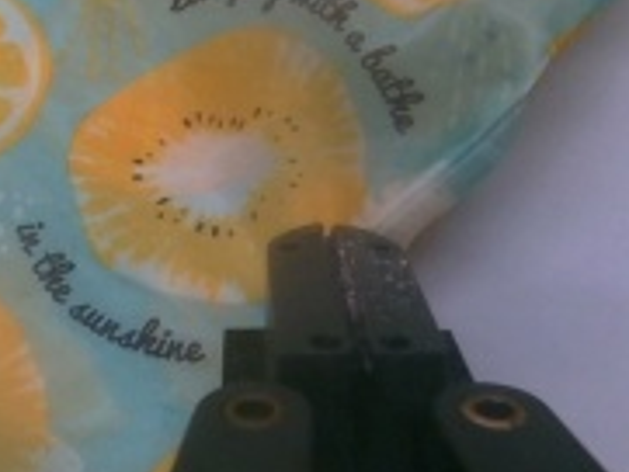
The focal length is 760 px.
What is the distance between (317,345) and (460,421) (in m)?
0.02

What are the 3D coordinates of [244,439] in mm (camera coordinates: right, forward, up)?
(-6, 67, -18)

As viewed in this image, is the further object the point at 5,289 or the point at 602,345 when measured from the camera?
the point at 602,345

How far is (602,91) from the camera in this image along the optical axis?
0.460 ft

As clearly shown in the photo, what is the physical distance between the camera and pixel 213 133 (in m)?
0.11

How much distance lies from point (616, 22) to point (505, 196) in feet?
0.14

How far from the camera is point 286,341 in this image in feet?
0.26

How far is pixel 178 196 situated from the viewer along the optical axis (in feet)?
0.33

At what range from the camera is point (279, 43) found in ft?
0.36

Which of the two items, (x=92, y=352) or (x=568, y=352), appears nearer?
(x=92, y=352)

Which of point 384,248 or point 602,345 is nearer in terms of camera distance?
point 384,248

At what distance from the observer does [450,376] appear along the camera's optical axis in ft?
0.26

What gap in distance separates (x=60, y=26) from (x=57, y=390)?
0.190 feet

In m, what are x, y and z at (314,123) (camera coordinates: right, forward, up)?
(0.000, 0.106, 0.016)

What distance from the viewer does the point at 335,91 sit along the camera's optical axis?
0.350 ft

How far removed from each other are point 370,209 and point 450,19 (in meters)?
0.03

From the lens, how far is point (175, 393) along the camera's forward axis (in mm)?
91

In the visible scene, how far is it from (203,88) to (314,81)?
0.053ft

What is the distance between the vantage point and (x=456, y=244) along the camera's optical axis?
12.8cm

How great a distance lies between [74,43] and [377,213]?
5.4 cm

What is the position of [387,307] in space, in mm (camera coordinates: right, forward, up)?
(8, 84, -8)
